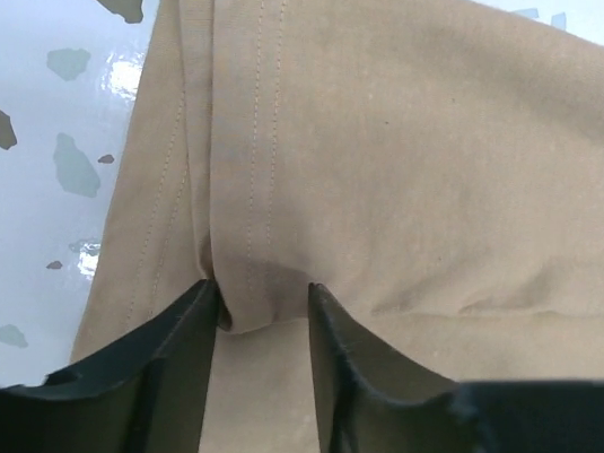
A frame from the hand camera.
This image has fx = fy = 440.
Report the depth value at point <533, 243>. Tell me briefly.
The photo places point <533, 243> at a depth of 6.5 inches.
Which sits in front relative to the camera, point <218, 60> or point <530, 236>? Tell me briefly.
Depth-wise, of point <218, 60> and point <530, 236>, the nearer is point <218, 60>.
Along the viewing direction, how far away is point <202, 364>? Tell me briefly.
The depth of point <202, 364> is 4.7 inches.
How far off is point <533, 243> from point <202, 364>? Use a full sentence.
A string stretched from point <202, 364> to point <533, 243> would measure 5.0 inches.
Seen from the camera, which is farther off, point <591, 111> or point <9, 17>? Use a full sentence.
Between point <591, 111> and point <9, 17>, the greater distance from the camera belongs to point <591, 111>.
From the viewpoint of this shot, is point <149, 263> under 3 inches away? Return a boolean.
false
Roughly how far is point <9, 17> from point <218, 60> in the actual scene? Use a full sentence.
The direct distance between point <9, 17> and point <218, 60> works out to 2.6 inches.
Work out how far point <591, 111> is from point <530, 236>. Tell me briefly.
As the crow flies, point <591, 111> to point <530, 236> is 1.9 inches.
